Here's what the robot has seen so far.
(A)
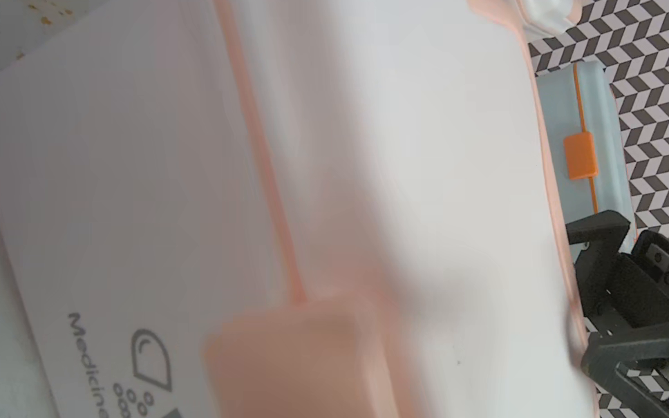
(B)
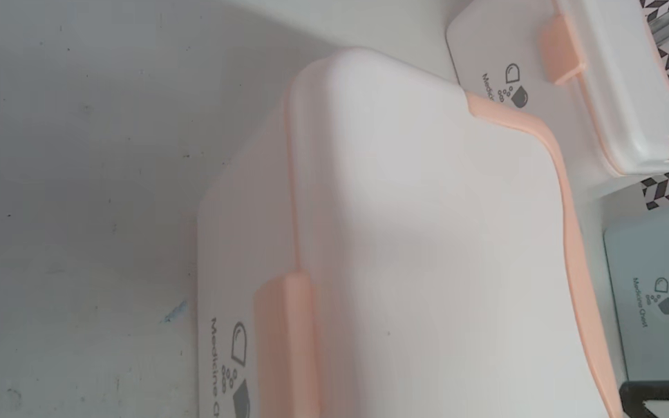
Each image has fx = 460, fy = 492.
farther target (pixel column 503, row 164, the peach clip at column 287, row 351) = Pixel column 503, row 164
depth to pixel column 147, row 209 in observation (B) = 11.4 inches
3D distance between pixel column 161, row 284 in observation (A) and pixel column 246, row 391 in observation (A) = 2.3 inches
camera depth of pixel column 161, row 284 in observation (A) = 5.4 inches
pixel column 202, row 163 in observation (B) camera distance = 12.3 inches
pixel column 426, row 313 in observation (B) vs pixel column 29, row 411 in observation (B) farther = Pixel column 29, row 411 in observation (B)
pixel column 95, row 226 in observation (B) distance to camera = 10.8 inches
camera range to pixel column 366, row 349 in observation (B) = 5.7 inches
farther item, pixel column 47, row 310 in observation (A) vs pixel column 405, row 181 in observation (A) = Pixel column 47, row 310 in observation (A)
